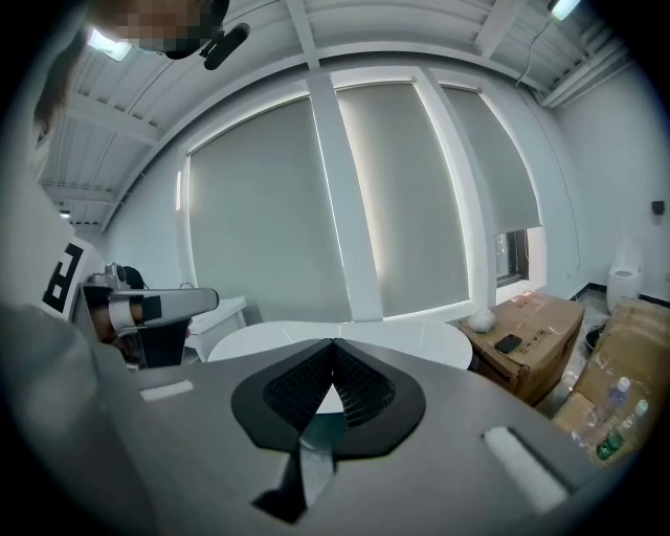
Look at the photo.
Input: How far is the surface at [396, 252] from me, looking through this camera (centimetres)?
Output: 109.3 cm
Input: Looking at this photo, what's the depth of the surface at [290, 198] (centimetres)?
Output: 112.2 cm
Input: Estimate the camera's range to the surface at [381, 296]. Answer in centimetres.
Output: 113.9 cm
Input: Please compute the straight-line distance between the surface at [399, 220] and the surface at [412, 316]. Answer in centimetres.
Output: 72.7 cm
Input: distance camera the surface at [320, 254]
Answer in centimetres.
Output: 114.1 cm
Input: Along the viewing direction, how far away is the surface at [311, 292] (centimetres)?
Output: 118.0 cm
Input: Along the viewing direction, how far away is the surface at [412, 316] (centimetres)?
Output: 109.7 cm
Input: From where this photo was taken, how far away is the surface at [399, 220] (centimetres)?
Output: 106.6 cm
